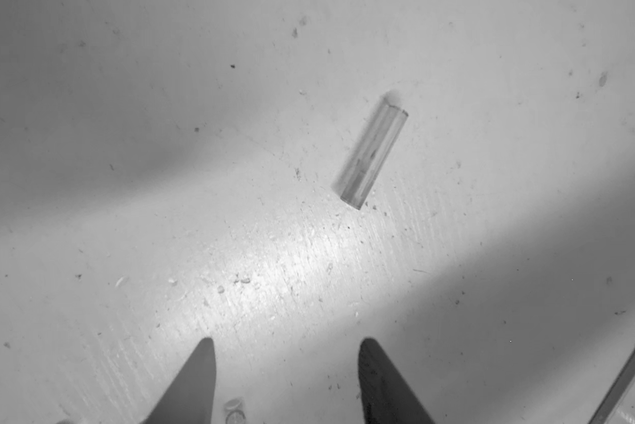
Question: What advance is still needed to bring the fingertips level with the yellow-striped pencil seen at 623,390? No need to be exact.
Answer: The yellow-striped pencil seen at 623,390: 0.11 meters.

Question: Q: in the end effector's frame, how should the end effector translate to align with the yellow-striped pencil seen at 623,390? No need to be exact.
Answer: Roughly 0.27 meters right and 0.19 meters down.

